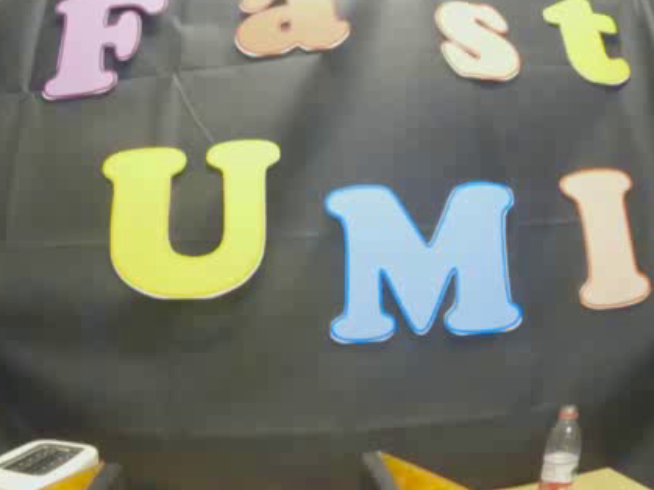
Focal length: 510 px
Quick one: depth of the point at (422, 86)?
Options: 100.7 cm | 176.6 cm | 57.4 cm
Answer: 100.7 cm
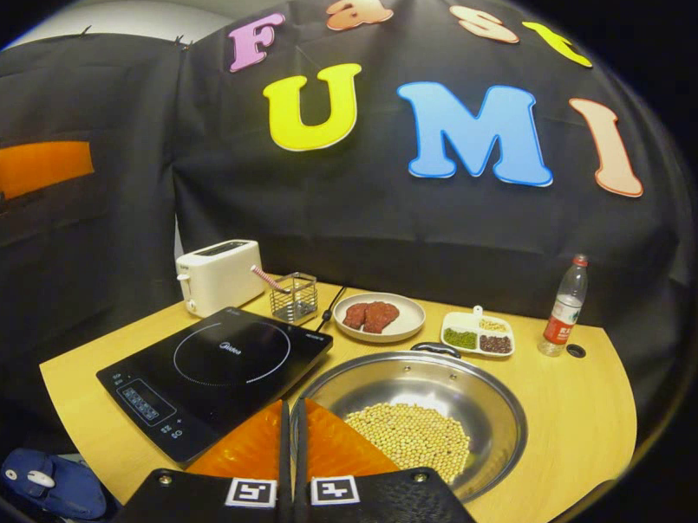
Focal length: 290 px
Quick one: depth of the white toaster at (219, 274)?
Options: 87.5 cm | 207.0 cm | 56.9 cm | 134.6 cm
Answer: 56.9 cm
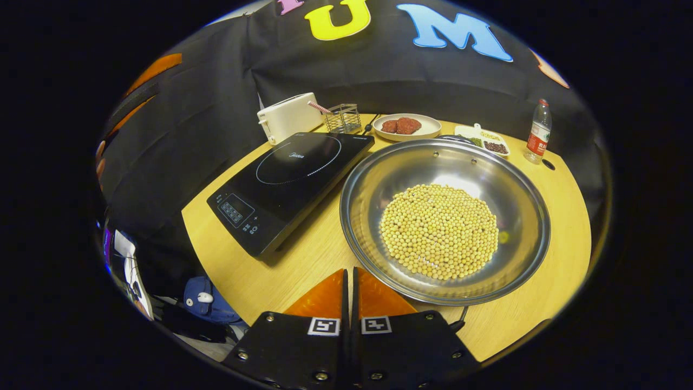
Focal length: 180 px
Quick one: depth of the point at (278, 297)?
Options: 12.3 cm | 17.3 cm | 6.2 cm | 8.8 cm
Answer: 17.3 cm
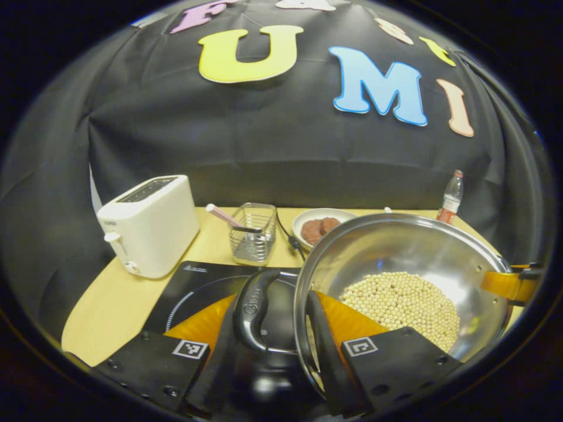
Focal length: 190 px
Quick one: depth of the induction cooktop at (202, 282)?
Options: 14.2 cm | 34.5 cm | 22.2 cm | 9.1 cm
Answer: 22.2 cm
